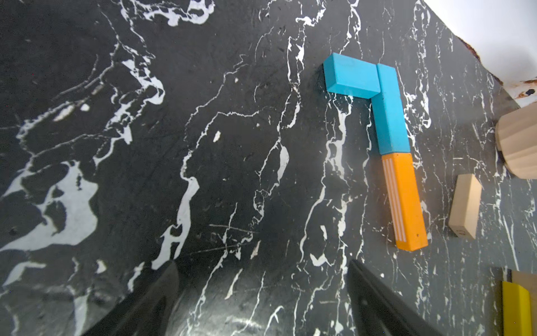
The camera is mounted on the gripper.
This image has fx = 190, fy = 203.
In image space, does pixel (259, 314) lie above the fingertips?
No.
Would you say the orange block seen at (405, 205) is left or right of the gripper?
right
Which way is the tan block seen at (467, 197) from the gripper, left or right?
right
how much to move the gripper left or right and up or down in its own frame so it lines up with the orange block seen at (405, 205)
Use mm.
right by 137 / down by 27
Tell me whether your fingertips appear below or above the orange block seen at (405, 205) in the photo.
Below.
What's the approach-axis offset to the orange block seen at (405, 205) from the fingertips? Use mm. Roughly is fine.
81
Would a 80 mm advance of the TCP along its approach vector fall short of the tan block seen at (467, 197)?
Yes.
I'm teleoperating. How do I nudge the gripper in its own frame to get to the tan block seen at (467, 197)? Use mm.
right by 248 / down by 50 / forward by 123
